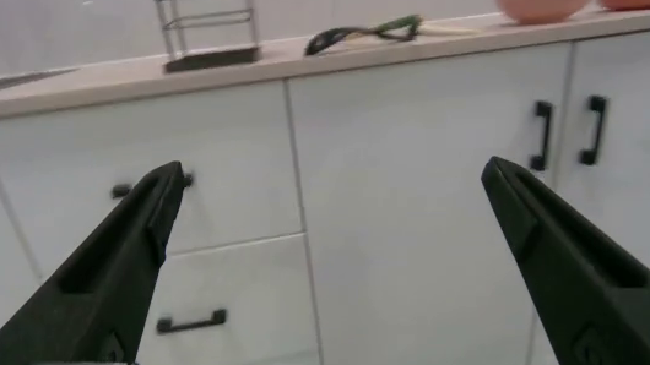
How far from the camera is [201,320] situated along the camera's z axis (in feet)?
1.961

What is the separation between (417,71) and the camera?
53.0 cm

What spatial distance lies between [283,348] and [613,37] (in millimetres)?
659

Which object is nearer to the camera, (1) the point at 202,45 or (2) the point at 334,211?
(2) the point at 334,211

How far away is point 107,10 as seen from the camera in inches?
37.04

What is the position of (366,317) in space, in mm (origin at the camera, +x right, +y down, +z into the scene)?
(66, 222, 652)

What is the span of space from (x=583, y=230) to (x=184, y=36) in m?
1.055

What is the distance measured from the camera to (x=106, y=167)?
0.502 metres

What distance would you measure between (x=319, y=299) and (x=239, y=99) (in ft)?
1.071

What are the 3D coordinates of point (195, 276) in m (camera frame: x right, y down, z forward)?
(-0.189, 0.137, 0.572)

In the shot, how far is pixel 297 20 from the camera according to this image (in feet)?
3.397

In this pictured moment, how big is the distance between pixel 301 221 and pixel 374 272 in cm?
14.9

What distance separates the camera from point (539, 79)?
1.876 ft

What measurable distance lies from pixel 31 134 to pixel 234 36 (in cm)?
63.9

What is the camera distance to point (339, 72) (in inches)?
20.06

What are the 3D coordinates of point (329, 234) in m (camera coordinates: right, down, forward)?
(0.005, 0.077, 0.588)

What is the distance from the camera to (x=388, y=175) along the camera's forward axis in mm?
574

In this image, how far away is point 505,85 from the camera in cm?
56.3

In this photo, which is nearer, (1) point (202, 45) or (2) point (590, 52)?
(2) point (590, 52)

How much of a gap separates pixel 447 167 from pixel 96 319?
56.0 centimetres

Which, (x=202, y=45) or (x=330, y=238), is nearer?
(x=330, y=238)
